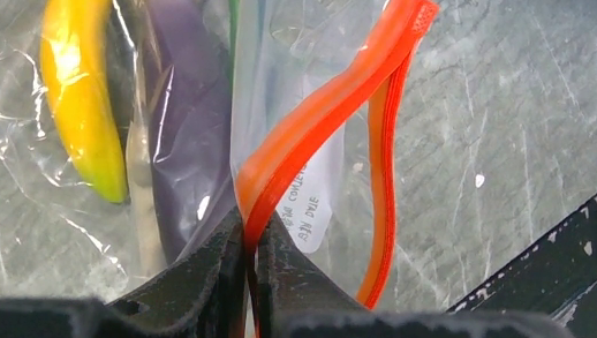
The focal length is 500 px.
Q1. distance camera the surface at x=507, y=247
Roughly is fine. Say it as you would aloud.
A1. forty-one centimetres

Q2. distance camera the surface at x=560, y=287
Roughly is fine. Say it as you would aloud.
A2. forty-two centimetres

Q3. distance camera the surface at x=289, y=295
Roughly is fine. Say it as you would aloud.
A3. eight centimetres

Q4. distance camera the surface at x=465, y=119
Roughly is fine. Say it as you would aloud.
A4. thirty-nine centimetres

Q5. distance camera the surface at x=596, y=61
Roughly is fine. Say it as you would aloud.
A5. forty-three centimetres

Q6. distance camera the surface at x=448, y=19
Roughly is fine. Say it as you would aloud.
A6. thirty-eight centimetres

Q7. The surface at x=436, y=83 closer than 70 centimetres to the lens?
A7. yes

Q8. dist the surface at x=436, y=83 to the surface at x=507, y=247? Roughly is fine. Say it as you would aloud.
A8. fourteen centimetres

